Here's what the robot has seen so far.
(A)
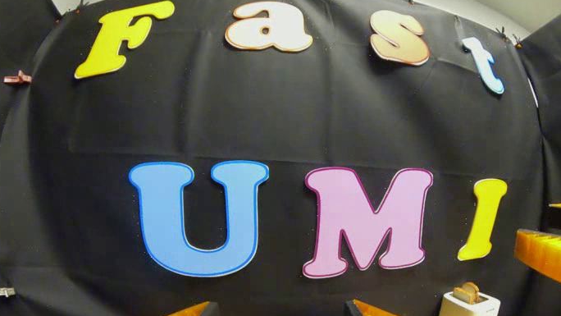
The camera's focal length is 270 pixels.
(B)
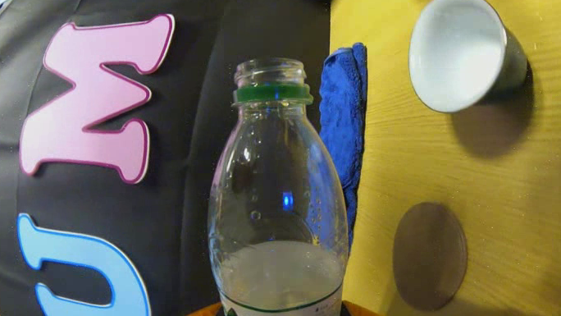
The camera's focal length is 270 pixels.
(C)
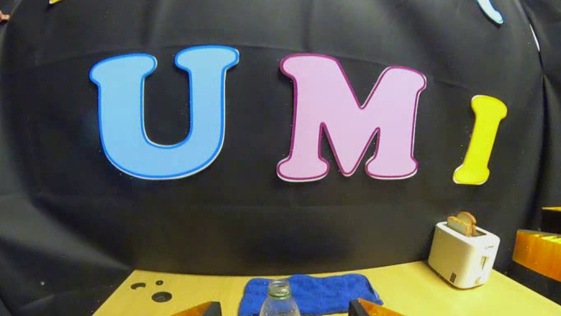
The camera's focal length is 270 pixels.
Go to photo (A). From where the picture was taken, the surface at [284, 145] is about sixty centimetres away.
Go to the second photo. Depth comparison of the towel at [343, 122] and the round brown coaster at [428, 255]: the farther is the towel.
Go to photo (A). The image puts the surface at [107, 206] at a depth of fifty-five centimetres.
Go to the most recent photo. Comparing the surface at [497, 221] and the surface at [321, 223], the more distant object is the surface at [497, 221].
